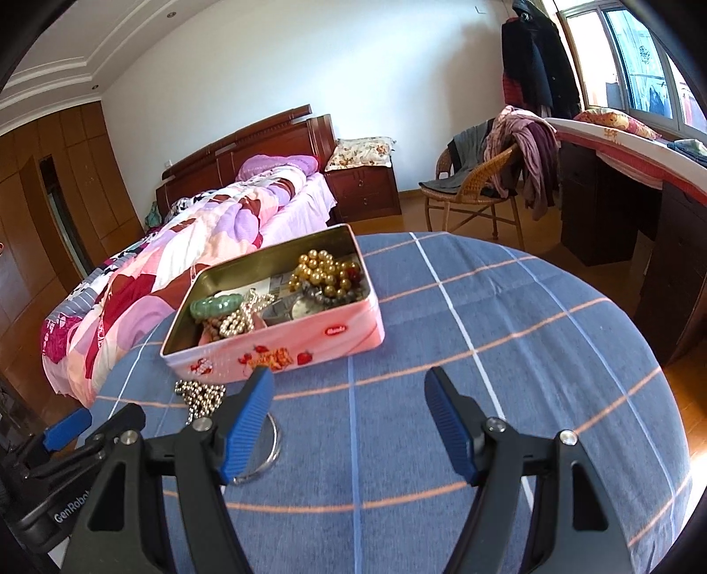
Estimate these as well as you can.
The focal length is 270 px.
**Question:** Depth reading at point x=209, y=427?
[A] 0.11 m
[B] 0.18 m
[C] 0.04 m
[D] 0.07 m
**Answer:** D

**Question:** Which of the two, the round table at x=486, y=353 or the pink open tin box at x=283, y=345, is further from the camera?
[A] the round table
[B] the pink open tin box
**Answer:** B

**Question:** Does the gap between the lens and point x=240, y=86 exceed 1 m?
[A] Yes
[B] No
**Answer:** A

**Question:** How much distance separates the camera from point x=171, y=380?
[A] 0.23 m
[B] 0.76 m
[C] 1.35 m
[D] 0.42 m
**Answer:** A

